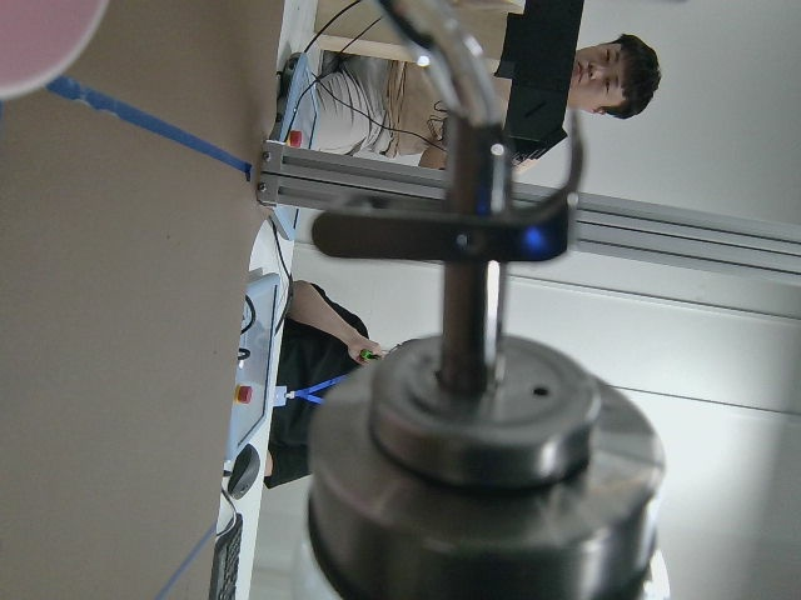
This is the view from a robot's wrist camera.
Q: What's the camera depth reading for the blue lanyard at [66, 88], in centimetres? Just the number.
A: 29
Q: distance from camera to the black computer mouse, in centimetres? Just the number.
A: 110
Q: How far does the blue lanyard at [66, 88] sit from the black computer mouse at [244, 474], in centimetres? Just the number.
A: 94
